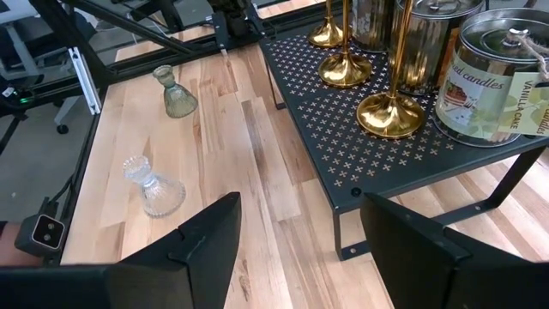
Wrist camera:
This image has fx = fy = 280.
- Work out how far left or right the cream paper tag @ [525, 114] is from the claw.
A) left 6.7 in
B) right 6.7 in
- B) right 6.7 in
- What is the remaining forward travel for the fingers to reach the cream paper tag @ [525, 114]?
A) 4.2 in
B) 0.5 in
C) 2.0 in
D) 0.9 in
- A) 4.2 in
- Where does the cream paper tag @ [525, 114] lie vertically with respect to the gripper's line of approach, according to the wrist camera? In inches, please.
- up 0.5 in
